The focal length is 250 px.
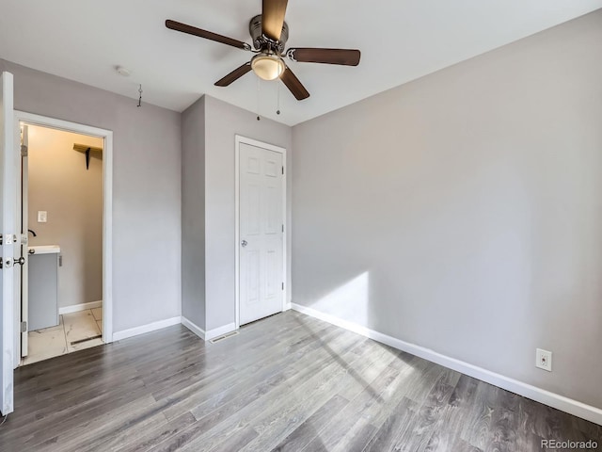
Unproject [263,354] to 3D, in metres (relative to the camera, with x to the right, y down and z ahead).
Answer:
(-0.34, 1.18, 2.35)

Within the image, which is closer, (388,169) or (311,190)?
(388,169)

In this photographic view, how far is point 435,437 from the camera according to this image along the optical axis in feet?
4.85

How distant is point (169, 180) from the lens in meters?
2.93

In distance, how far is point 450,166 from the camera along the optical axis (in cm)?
211

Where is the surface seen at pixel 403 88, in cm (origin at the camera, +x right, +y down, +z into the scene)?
(94, -126, 236)

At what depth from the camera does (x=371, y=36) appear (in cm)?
176

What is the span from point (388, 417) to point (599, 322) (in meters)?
1.42

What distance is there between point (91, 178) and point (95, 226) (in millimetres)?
657

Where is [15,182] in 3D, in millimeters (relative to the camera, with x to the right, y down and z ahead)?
(-2423, -371, 2164)

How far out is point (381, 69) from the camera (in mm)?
2131

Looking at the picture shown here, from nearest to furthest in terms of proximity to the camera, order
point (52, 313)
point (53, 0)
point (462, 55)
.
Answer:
1. point (53, 0)
2. point (462, 55)
3. point (52, 313)

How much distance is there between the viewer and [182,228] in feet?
9.82

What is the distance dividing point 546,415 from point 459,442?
684mm

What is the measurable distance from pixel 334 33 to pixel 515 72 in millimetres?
1309

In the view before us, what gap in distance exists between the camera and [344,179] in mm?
2846

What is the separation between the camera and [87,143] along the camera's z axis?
10.9 ft

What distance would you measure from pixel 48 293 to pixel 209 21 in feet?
10.7

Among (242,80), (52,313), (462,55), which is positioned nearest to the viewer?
(462,55)

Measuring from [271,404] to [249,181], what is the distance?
7.10 feet

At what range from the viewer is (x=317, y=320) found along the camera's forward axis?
3.08 metres

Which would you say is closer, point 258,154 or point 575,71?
point 575,71

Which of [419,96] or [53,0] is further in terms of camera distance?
[419,96]
